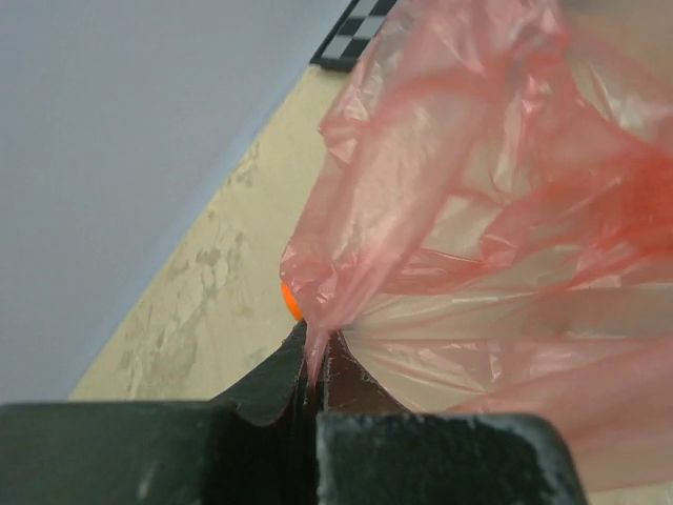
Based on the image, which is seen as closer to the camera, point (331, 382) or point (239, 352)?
point (331, 382)

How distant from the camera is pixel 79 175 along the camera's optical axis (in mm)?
512

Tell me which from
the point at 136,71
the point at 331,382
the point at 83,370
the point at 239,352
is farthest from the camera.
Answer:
the point at 83,370

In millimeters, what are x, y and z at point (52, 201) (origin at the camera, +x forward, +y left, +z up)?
(505, 363, 68)

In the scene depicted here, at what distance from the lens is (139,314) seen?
57.9cm

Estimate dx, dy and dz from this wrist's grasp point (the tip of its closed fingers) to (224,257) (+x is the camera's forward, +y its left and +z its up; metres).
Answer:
(0.388, 0.147, 0.023)

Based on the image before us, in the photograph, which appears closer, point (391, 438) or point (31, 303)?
point (391, 438)

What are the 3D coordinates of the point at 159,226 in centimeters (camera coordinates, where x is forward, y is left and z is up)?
(60.8, 27.4, 4.3)

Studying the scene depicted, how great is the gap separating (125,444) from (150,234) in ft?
2.085

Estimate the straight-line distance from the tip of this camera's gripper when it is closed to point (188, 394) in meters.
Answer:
0.390

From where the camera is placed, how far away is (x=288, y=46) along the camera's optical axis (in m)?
0.621

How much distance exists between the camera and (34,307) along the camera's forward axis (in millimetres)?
543

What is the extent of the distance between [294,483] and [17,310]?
0.628 m

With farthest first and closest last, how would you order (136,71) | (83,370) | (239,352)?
(83,370)
(136,71)
(239,352)

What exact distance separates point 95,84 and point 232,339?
1.129ft

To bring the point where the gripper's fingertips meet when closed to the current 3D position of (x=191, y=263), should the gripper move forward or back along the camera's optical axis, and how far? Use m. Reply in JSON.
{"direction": "forward", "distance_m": 0.417}

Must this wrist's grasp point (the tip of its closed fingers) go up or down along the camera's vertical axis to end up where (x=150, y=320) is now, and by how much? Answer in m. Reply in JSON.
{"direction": "down", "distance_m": 0.064}

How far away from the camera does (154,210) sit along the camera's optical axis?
59.4 centimetres

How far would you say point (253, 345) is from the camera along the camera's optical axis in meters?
0.453

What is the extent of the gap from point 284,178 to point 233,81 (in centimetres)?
17.7

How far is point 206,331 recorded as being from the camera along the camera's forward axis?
19.61 inches

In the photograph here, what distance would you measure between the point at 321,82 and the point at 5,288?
0.495 m

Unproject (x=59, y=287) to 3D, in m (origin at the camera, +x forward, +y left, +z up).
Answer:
(0.553, 0.387, -0.043)

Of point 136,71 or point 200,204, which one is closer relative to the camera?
point 136,71

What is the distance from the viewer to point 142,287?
1.980ft

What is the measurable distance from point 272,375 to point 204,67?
0.573m

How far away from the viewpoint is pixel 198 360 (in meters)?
0.486
